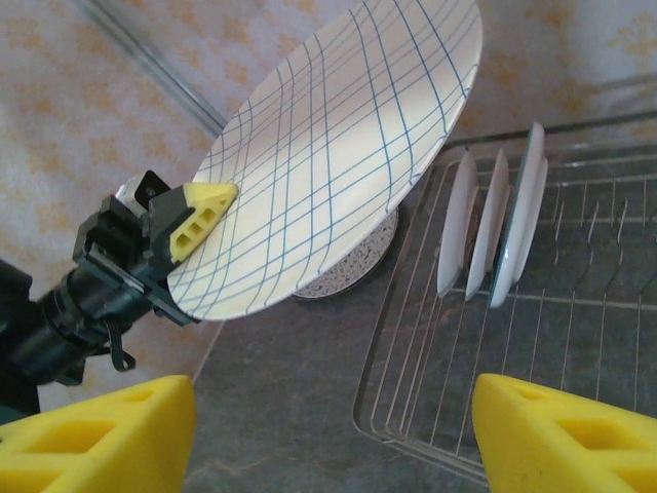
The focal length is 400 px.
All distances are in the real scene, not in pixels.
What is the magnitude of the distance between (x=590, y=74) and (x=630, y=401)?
14.37 inches

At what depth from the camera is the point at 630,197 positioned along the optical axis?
491 mm

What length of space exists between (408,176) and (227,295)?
0.115 meters

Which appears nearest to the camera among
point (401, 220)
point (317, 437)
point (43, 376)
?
point (43, 376)

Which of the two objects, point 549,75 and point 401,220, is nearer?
point 549,75

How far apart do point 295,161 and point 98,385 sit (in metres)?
0.676

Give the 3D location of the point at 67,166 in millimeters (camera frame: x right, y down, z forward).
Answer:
(-441, -127, 660)

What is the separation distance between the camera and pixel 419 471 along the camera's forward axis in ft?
1.508

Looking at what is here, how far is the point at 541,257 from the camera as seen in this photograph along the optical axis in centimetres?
51.5

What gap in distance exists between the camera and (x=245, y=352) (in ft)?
2.382

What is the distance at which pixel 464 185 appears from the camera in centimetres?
42.5

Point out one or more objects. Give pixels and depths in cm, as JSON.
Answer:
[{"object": "speckled plate", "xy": [354, 269], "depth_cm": 65.0}]

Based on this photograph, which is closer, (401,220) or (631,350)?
(631,350)

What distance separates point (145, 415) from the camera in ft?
0.235

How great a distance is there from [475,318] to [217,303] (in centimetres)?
39.9

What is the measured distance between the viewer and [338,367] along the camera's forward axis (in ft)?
1.965

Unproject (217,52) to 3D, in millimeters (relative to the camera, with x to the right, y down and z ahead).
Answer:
(-199, -327, 686)

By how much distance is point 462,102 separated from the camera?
0.544ft
